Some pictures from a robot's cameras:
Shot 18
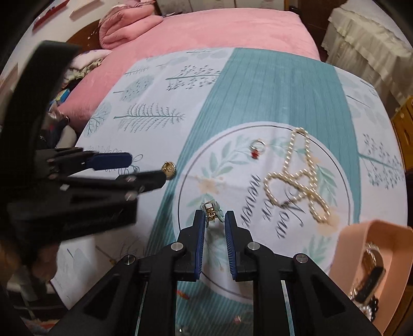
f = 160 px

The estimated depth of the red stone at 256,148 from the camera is 17 cm.
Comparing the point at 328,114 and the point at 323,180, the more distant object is the point at 328,114.
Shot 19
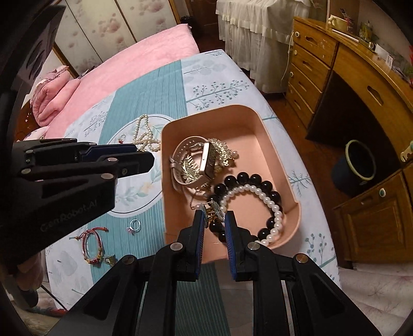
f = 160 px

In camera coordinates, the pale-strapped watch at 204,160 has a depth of 18 cm.
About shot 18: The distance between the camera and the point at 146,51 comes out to 66 cm.
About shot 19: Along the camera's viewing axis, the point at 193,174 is 20 cm out.
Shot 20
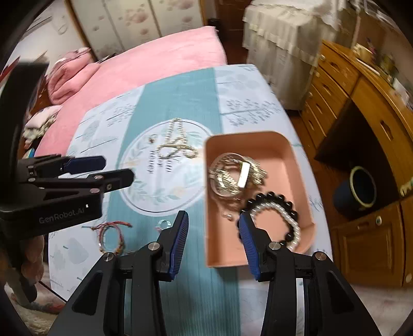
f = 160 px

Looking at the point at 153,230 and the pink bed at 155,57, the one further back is the pink bed at 155,57.
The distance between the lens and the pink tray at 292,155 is 21 cm.
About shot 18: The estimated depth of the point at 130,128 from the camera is 23 cm.
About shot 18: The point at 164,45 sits 63 cm from the camera.
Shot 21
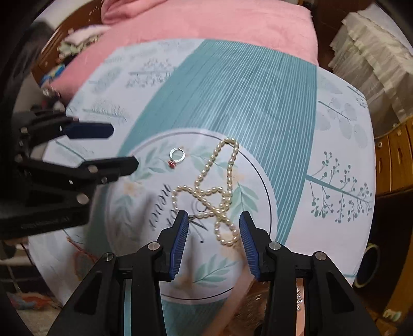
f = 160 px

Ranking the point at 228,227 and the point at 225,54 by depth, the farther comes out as the point at 225,54.
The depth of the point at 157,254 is 7 cm.
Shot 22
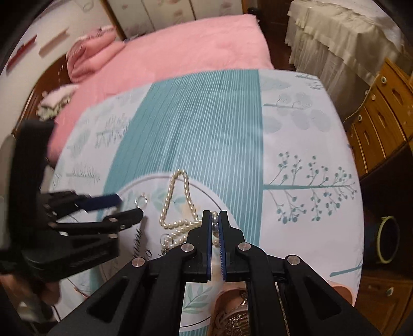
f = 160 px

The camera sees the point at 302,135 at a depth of 18 cm.
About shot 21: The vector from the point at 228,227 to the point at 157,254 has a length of 9 cm.
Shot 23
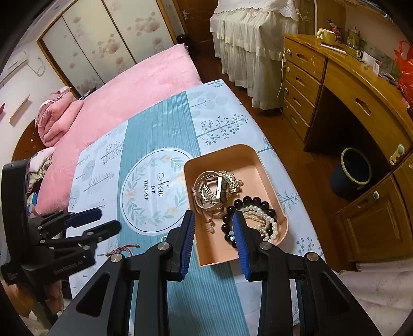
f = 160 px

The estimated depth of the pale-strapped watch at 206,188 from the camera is 28 cm.
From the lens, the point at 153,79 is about 93 cm away.
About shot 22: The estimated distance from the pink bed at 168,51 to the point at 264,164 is 92 cm.
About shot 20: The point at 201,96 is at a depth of 35 cm.
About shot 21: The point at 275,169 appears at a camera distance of 16 cm.
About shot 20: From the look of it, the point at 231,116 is 31 cm from the camera.
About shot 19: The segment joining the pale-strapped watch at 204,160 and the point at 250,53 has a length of 141 cm.
